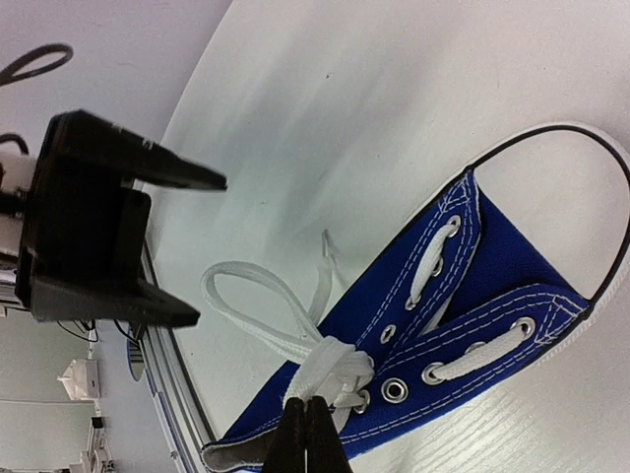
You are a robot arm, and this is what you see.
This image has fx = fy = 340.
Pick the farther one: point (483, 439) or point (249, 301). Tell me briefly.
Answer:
Point (249, 301) is the more distant one.
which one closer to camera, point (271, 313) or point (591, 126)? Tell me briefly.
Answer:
Going with point (591, 126).
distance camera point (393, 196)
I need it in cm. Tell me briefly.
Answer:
About 19.4 cm from the camera.
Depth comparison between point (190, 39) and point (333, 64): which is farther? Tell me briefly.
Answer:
I think point (190, 39).
